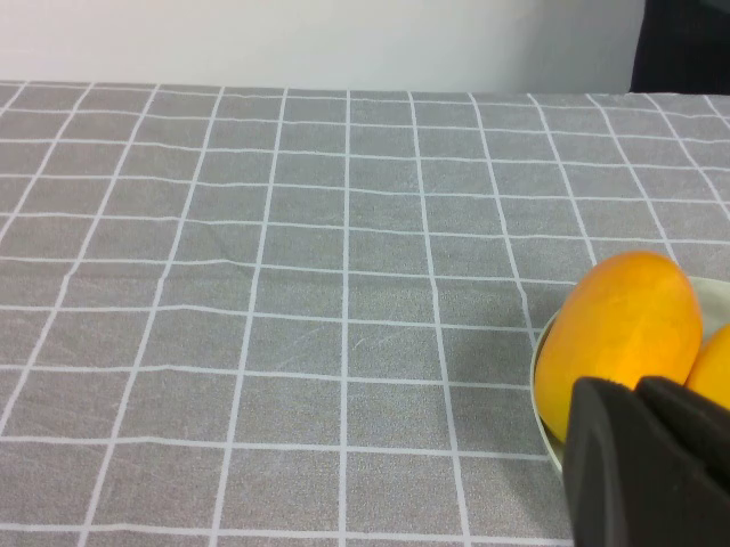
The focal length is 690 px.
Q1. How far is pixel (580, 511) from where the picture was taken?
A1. Its depth is about 10.5 cm.

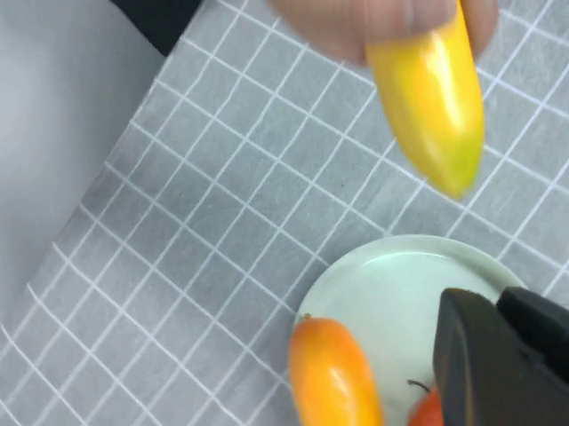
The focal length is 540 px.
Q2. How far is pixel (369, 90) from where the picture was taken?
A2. Its depth is about 47.8 cm.

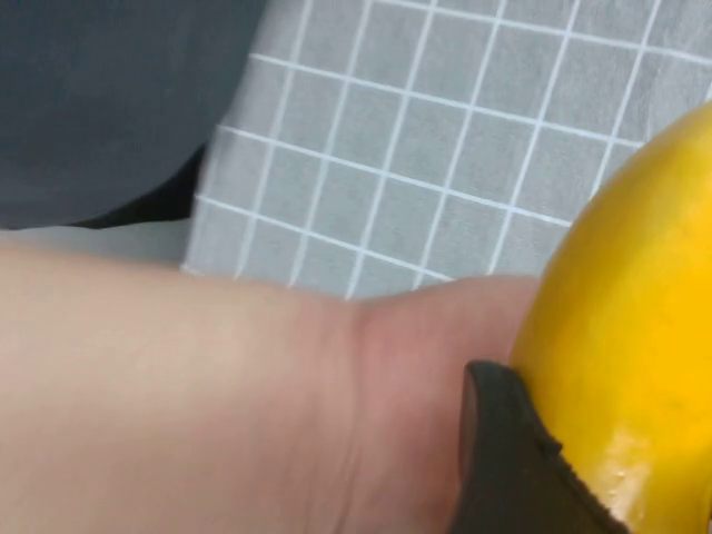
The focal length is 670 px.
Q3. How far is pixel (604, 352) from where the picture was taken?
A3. Its depth is about 9.2 cm.

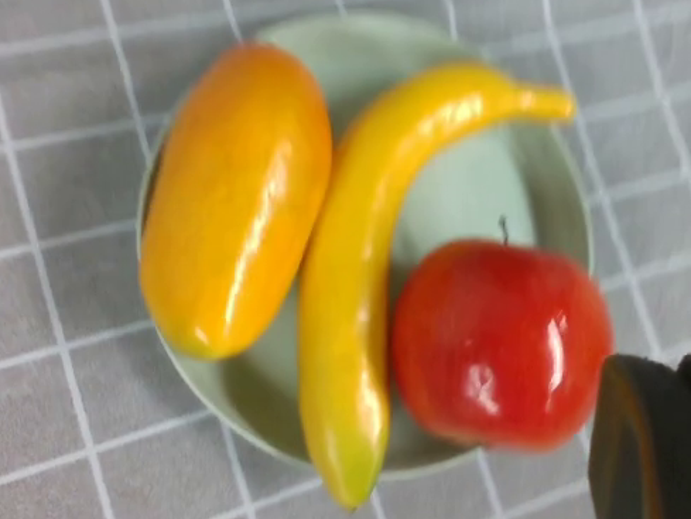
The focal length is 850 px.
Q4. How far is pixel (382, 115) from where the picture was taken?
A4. Its depth is about 34.1 cm.

